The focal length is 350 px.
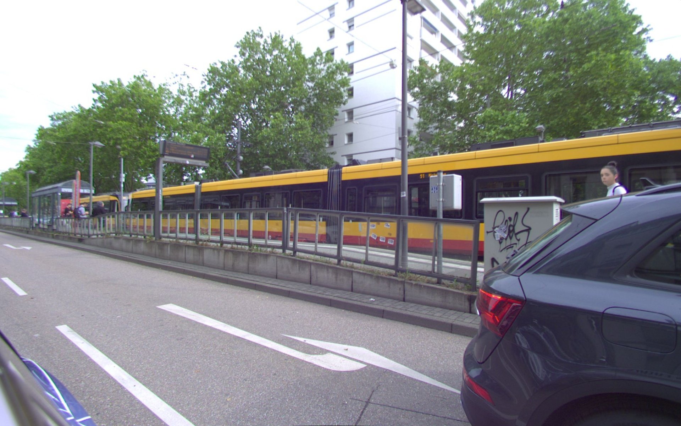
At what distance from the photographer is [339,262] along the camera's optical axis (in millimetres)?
6287

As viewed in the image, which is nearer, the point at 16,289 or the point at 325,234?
the point at 16,289

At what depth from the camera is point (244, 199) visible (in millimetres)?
18269

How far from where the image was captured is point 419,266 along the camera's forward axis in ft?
20.0

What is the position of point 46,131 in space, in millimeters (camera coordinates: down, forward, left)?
(-10756, 49111, 40117)

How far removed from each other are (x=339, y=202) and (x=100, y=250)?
31.3 ft

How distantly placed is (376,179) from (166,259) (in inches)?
290

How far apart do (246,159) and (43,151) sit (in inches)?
2125

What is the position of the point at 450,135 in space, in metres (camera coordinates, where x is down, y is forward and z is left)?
(-6.87, 32.93, -10.75)

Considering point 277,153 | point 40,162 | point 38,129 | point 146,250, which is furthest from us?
point 40,162

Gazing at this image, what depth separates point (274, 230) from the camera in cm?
1652

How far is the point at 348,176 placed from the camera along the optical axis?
45.0ft

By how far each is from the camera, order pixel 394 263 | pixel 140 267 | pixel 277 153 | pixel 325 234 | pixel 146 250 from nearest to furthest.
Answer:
pixel 394 263 → pixel 140 267 → pixel 146 250 → pixel 325 234 → pixel 277 153

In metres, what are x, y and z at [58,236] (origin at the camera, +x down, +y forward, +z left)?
(1.32, 19.66, 15.40)

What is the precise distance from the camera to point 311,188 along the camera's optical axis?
14825mm

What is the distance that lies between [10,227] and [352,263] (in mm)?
39460

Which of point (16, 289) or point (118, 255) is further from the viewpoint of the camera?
point (118, 255)

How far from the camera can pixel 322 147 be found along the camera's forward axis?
127 feet

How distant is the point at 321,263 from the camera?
639 centimetres

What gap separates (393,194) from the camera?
1508 cm

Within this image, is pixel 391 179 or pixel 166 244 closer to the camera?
pixel 166 244

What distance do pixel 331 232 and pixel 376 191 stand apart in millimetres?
2806

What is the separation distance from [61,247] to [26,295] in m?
12.4
